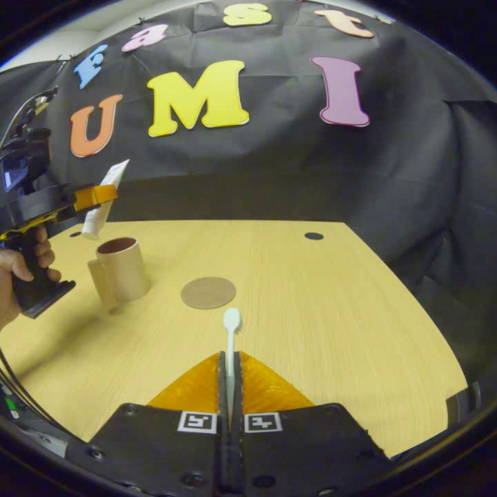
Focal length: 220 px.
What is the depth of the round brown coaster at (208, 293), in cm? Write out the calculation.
Real span ~ 9.6 cm
Opposite edges: (181, 293), (235, 293)
Apparent span = 235 - 181 = 54 px
Distance from the camera = focal length * real span / apparent span = 220 * 9.6 / 54 = 39.1 cm
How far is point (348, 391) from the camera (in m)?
0.174
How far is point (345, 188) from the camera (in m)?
0.601
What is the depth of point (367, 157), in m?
0.517
